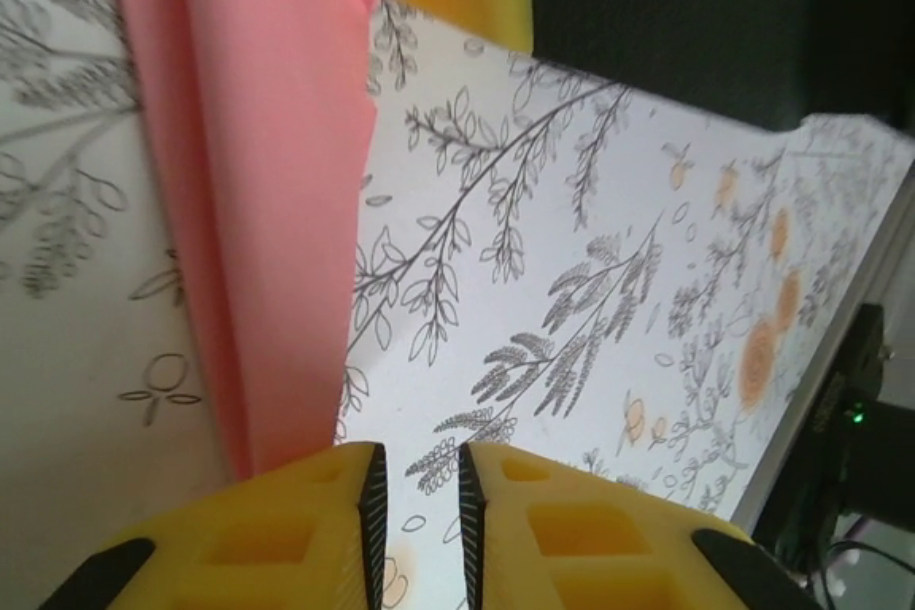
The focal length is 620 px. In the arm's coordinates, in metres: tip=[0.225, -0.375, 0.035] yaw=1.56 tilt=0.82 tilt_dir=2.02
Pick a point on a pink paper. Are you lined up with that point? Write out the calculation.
Pink paper: pixel (245, 19)
Going straight down, the gripper lands at: (340, 428)
Error right in the picture: about -0.019 m
Error up in the picture: about 0.066 m
Picture right, in the arm's axes = (cos(yaw), sin(yaw)) = (cos(1.56), sin(1.56)) = (0.011, 1.000)
Picture up, in the arm's axes = (-sin(yaw), cos(yaw)) = (-1.000, 0.011)
Move = error right * picture right + error up * picture up = -0.019 * (0.011, 1.000) + 0.066 * (-1.000, 0.011) = (-0.066, -0.018) m
Goal = tip + move = (0.225, -0.375) + (-0.066, -0.018) = (0.159, -0.393) m
Distance to move = sqrt((-0.066)^2 + (-0.018)^2) = 0.068 m
Lined up (within 0.02 m)? 0.068 >= 0.02, so no
